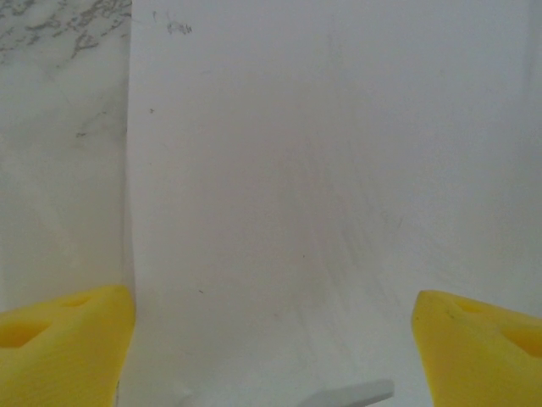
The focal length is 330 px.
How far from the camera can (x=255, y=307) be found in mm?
108

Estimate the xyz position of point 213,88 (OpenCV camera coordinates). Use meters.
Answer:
(-0.017, -0.035, 0.102)

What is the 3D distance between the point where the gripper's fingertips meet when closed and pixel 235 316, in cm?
1.7

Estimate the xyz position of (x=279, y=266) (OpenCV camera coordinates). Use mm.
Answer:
(3, 22, 111)

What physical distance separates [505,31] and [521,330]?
0.482ft

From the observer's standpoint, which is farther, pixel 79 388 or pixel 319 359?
pixel 319 359

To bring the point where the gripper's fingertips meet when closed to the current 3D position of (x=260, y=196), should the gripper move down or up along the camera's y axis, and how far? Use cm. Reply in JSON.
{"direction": "up", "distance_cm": 3.2}

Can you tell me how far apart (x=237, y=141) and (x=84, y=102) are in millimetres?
44

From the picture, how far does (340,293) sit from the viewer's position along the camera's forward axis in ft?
0.395

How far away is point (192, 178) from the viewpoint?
10.0cm

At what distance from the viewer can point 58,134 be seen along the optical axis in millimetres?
87

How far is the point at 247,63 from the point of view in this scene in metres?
0.106

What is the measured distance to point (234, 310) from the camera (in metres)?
0.105

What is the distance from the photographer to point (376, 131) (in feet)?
0.412

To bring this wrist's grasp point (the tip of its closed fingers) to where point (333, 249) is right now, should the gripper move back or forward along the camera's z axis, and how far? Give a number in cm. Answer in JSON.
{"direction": "forward", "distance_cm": 2.4}

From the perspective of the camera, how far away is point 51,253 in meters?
0.086

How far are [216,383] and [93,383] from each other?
3.9 cm

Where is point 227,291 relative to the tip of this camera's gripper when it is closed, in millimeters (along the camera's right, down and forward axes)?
(-14, -2, 9)

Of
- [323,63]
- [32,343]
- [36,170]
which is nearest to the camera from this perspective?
[32,343]

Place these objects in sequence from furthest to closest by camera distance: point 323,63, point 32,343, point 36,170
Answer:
1. point 323,63
2. point 36,170
3. point 32,343

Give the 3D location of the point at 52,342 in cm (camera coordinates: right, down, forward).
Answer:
(-4.2, 2.7, 6.3)

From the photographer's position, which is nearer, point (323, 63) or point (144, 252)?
point (144, 252)

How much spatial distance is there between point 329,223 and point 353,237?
0.46 inches

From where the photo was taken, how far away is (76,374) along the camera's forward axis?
70 mm

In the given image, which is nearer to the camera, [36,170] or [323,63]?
[36,170]

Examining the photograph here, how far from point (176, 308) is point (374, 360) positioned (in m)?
0.079

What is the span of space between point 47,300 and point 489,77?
0.189m
